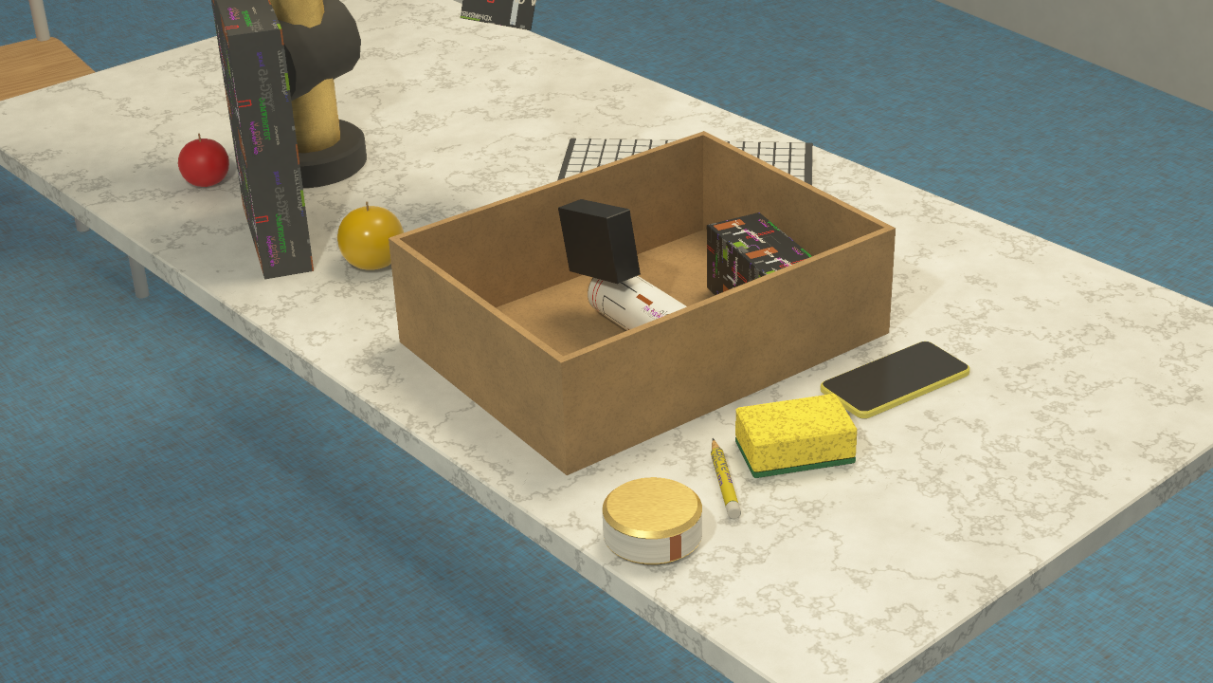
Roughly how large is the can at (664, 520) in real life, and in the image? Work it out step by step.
Actual size: about 8.3 cm
Endpoints: (603, 520), (701, 520)
Apparent size = 701 - 603 = 98 px
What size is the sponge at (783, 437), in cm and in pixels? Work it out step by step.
Actual size: about 10.7 cm
Endpoints: (737, 444), (855, 427)
Apparent size = sqrt((855 - 737)^2 + (444 - 427)^2) = 119 px
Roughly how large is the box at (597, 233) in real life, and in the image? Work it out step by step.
Actual size: about 8.1 cm
Endpoints: (592, 201), (606, 280)
Apparent size = sqrt((606 - 592)^2 + (280 - 201)^2) = 80 px
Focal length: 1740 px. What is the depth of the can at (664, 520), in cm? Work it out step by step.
Distance from the camera = focal length * actual size / apparent size = 1740 * 8.3 / 98 = 147.4 cm
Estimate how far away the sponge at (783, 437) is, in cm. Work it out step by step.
Distance from the camera = focal length * actual size / apparent size = 1740 * 10.7 / 119 = 156.5 cm
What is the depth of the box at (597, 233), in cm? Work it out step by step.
Distance from the camera = focal length * actual size / apparent size = 1740 * 8.1 / 80 = 176.2 cm
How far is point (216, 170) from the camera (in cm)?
208.8
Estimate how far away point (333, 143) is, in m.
2.120
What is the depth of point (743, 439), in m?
1.580
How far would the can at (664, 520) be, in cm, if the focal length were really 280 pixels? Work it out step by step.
Distance from the camera = focal length * actual size / apparent size = 280 * 8.3 / 98 = 23.7 cm
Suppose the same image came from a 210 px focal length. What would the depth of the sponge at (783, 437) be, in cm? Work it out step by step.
Distance from the camera = focal length * actual size / apparent size = 210 * 10.7 / 119 = 18.9 cm
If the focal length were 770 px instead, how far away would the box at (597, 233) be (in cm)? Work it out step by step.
Distance from the camera = focal length * actual size / apparent size = 770 * 8.1 / 80 = 78.0 cm
